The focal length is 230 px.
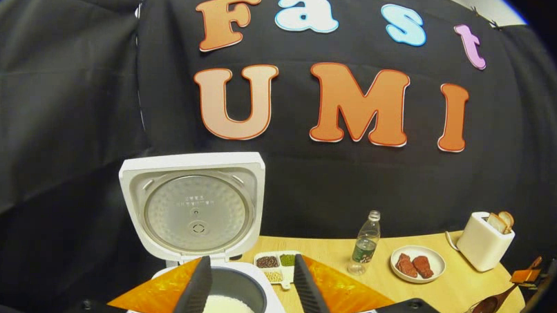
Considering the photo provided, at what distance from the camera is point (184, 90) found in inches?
31.26

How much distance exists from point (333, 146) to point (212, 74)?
1.779ft

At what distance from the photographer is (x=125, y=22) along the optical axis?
2.027 feet

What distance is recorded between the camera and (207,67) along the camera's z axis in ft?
2.487

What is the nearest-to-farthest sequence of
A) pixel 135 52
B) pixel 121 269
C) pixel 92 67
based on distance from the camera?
1. pixel 92 67
2. pixel 121 269
3. pixel 135 52

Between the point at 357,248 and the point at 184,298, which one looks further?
the point at 357,248

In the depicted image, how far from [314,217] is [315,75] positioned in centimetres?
60.6

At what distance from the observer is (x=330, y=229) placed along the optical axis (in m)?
0.846

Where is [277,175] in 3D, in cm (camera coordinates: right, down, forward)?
(-0.3, 8.0, 82.7)

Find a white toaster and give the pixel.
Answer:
(482,241)

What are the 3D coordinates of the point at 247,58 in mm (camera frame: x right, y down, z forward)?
(-102, -411, 731)

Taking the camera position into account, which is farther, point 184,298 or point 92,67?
point 92,67

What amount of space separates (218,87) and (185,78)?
15.5 centimetres

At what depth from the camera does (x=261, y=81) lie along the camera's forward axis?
0.744 meters

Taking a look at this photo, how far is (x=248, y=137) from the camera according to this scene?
2.660ft

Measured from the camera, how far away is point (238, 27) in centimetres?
70.3

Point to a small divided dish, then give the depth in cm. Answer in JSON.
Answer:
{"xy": [277, 264], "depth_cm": 59.2}

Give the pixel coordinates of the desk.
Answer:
(430, 295)

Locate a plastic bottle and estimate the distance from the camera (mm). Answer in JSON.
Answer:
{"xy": [365, 244], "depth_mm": 519}

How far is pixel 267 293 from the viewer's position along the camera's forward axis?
31.8cm

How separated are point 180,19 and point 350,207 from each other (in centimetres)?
114.6
